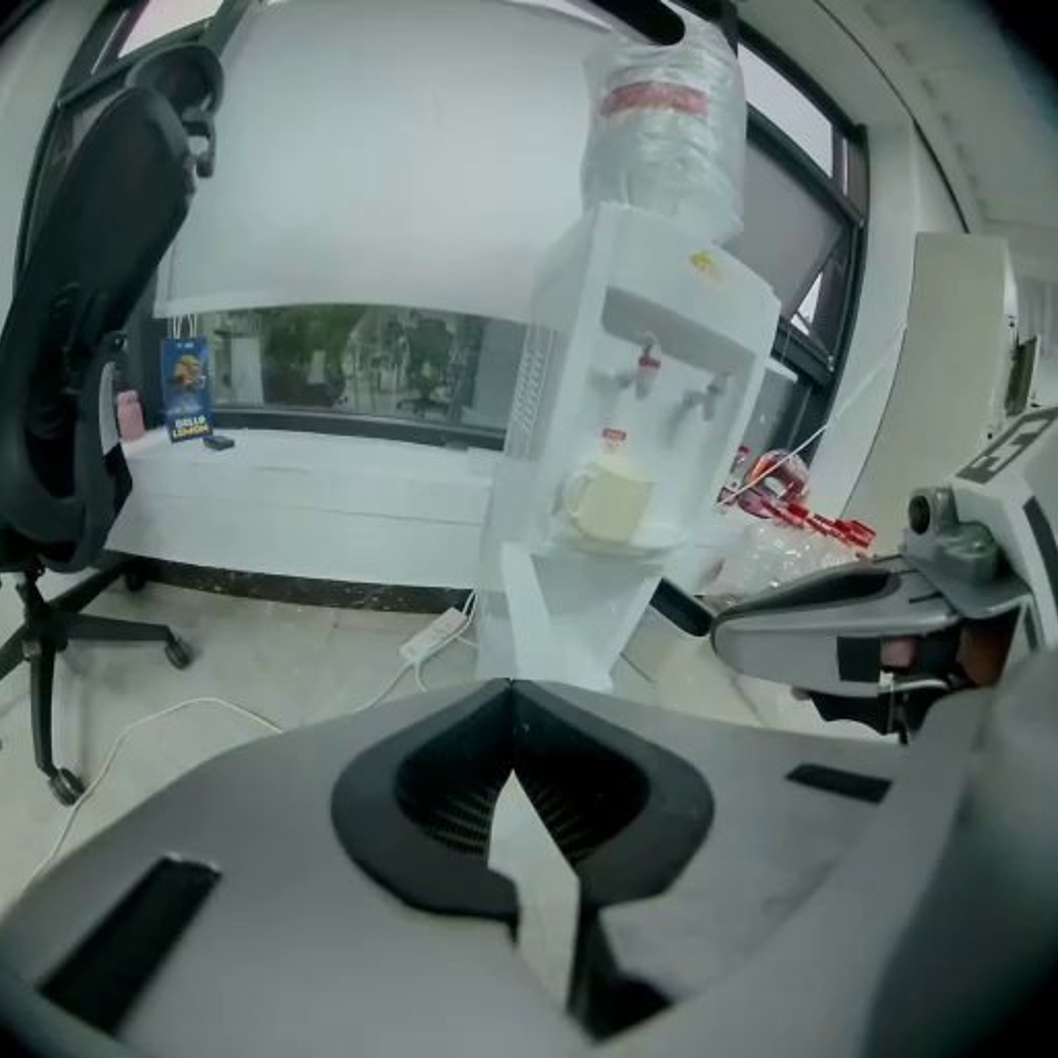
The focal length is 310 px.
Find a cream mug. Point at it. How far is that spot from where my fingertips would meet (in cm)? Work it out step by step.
Where the fingertips would meet: at (531, 671), depth ~ 11.0 cm
Cream mug: at (606, 496), depth ~ 35.9 cm
Ahead = object depth - fingertip depth = 35.9 - 11.0 = 24.9 cm
Right of the fingertips ~ 10.6 cm
Down from the fingertips ~ -9.1 cm
Total distance = sqrt(ahead**2 + right**2 + down**2) = sqrt(24.9**2 + 10.6**2 + (-9.1)**2) = 28.6 cm
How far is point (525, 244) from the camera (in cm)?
69.5
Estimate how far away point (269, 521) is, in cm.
62.6
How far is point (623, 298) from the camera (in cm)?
29.0
